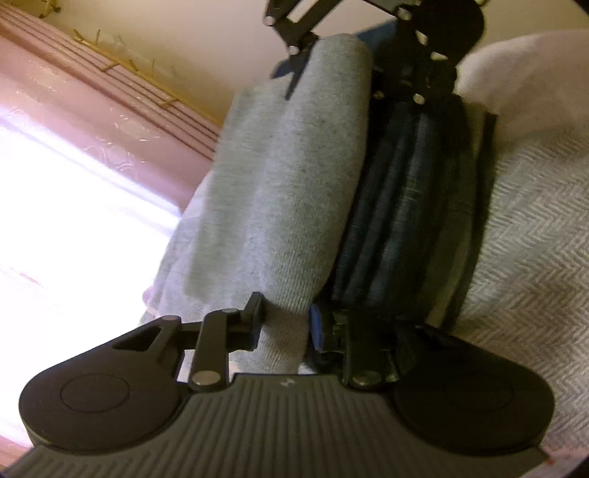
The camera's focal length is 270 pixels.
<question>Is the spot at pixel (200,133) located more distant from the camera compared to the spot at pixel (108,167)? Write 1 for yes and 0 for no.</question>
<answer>1</answer>
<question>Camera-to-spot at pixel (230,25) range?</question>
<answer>103cm</answer>
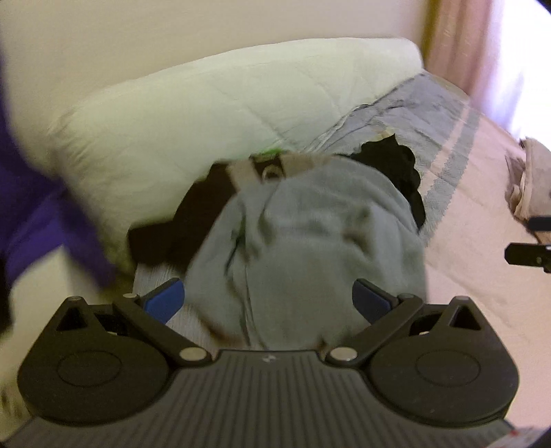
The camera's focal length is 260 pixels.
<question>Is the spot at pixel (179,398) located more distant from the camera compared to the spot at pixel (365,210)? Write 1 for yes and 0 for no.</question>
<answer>0</answer>
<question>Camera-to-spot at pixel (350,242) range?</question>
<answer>29cm</answer>
